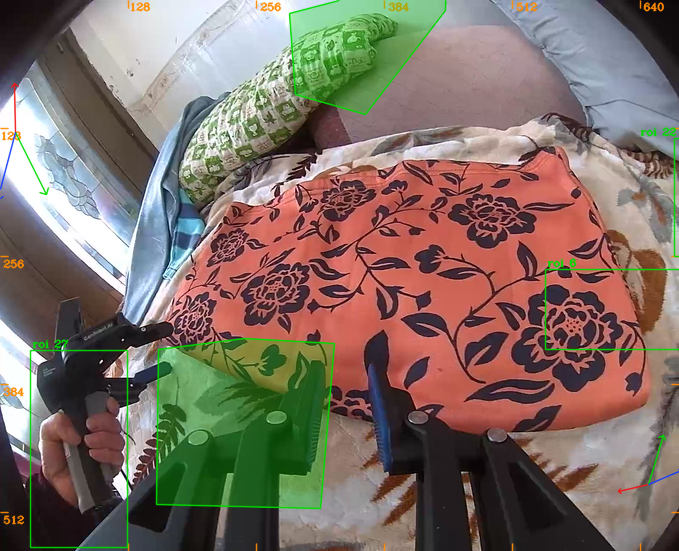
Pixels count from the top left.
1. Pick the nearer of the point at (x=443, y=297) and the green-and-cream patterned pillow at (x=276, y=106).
the point at (x=443, y=297)
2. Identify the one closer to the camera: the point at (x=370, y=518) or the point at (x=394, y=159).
the point at (x=370, y=518)
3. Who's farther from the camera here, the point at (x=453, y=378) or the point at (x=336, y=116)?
the point at (x=336, y=116)
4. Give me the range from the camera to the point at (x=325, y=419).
0.178 metres
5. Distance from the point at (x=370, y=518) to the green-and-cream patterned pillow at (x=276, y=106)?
0.547 metres
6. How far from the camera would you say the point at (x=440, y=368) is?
0.148 metres
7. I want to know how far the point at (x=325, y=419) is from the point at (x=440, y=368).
0.092 metres
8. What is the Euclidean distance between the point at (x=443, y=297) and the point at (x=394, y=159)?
0.247 metres
